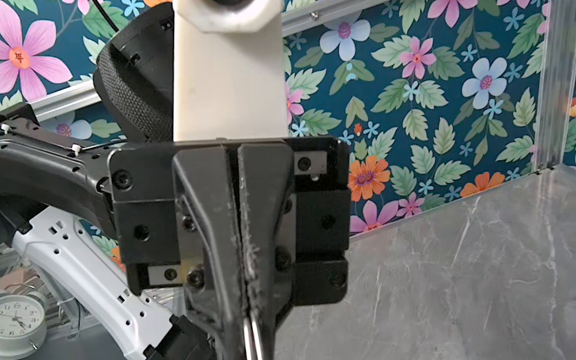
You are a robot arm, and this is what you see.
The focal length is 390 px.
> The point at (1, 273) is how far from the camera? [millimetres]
Depth: 1035mm.
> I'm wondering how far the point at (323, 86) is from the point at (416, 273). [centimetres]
The distance is about 34.7cm.
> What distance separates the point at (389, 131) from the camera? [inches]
Somewhere near 31.1in.
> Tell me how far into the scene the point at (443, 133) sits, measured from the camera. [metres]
It's about 0.819m away.
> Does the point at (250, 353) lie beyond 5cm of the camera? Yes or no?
yes
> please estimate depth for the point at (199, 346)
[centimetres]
45.8cm.
